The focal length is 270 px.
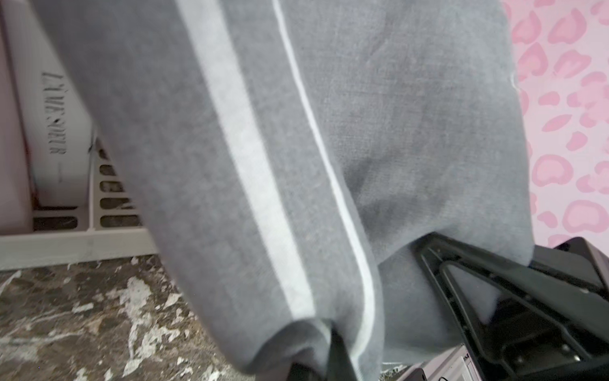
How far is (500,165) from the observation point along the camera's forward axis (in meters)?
0.118

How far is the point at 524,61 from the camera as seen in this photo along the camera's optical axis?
2.060 ft

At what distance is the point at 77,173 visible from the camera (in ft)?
1.002

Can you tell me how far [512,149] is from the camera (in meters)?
0.119

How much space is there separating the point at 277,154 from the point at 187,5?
1.34 inches

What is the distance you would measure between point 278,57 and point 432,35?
72mm

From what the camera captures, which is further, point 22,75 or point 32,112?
point 32,112

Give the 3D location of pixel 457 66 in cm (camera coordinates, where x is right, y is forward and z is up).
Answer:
(6.3, 10.8, 4.7)

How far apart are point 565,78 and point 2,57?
874 millimetres

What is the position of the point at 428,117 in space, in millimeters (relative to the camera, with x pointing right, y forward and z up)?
(52, 111, 29)

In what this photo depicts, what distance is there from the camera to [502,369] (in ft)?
0.384

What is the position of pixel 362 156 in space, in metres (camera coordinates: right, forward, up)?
(0.024, 0.109, 0.013)

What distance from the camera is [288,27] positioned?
0.233 feet

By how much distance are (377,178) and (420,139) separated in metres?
0.024

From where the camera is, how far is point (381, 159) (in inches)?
4.36

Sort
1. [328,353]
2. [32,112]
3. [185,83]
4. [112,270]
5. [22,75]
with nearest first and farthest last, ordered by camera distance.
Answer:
[185,83], [328,353], [22,75], [32,112], [112,270]

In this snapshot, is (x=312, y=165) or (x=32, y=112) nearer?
(x=312, y=165)

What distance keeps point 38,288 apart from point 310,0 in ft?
1.308

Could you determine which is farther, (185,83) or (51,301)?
(51,301)

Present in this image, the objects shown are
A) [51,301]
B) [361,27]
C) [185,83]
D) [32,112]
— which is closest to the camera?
[185,83]

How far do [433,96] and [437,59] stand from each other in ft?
0.043

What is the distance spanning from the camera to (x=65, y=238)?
0.281 metres

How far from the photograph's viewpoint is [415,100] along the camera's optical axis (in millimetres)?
110
